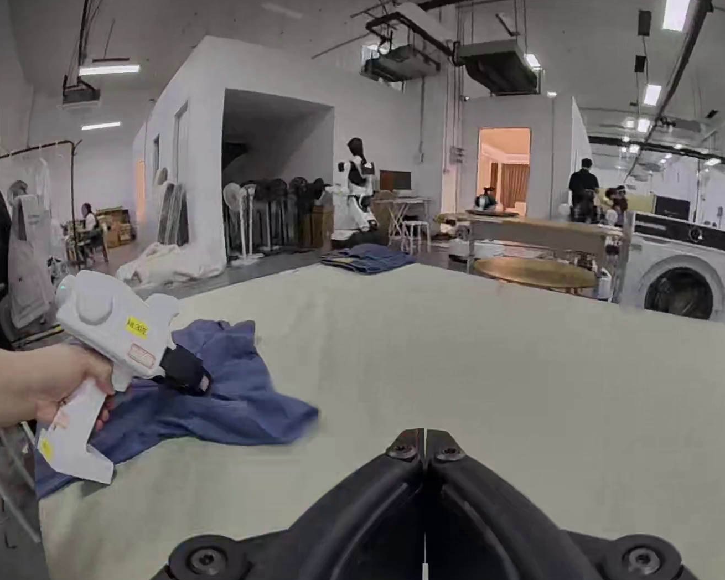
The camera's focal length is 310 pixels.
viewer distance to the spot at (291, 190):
480 cm
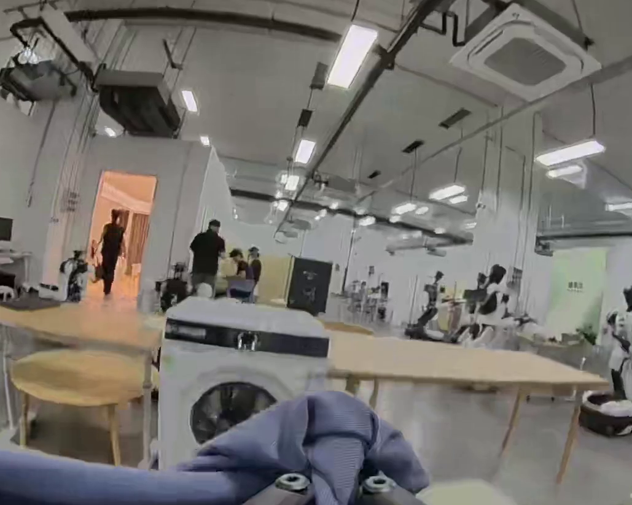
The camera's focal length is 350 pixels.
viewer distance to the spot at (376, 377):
118 cm
